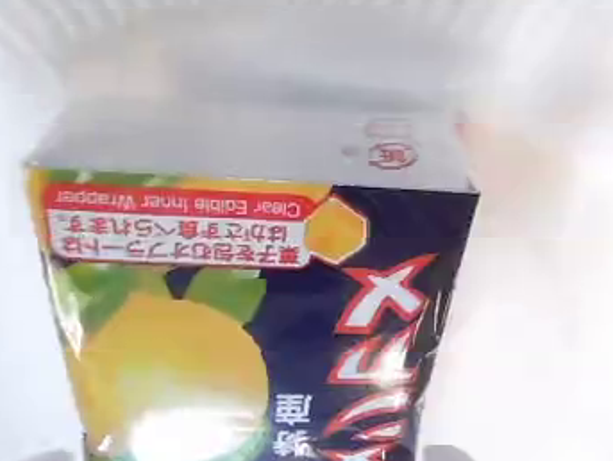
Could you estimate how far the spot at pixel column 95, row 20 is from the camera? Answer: about 0.12 m
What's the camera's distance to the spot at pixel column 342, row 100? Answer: about 0.13 m
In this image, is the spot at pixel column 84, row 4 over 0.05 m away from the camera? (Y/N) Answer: Y
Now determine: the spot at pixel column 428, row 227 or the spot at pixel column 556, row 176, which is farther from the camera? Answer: the spot at pixel column 556, row 176
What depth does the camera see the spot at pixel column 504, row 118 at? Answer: about 0.13 m
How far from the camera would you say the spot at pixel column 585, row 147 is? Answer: about 0.13 m
